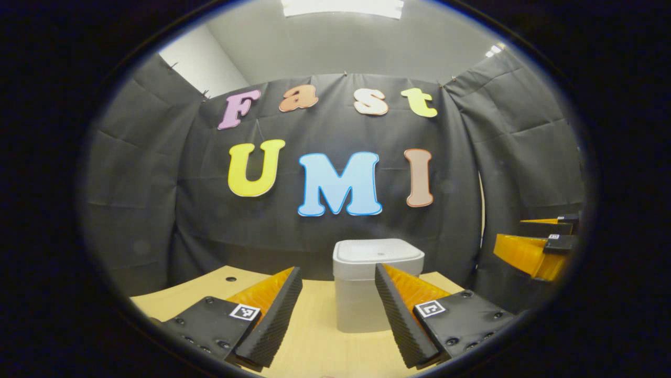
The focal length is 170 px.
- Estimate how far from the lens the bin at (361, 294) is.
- 33.7 centimetres
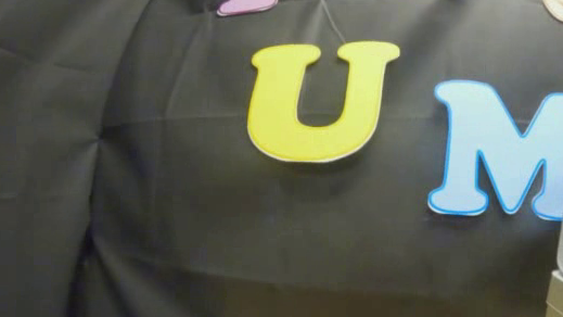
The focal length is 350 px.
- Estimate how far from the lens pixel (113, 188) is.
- 101.7 centimetres
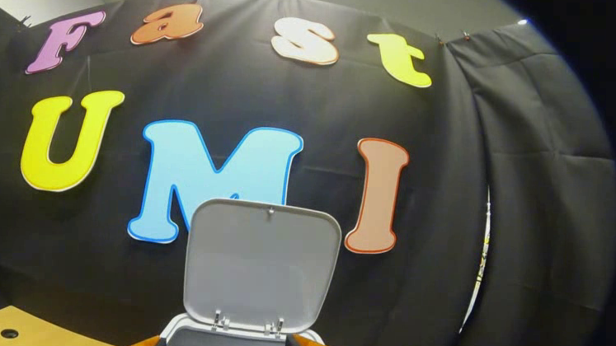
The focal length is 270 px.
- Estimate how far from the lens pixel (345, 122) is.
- 61.0 centimetres
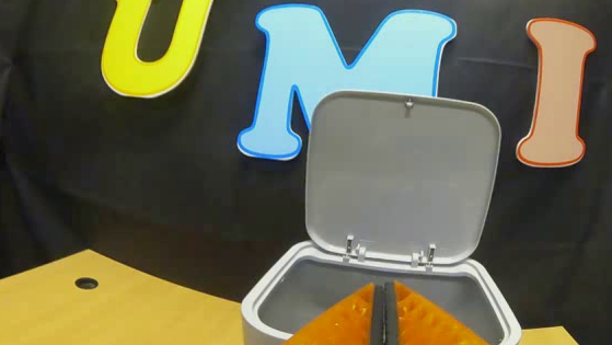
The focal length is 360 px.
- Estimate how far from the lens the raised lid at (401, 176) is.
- 32.5 centimetres
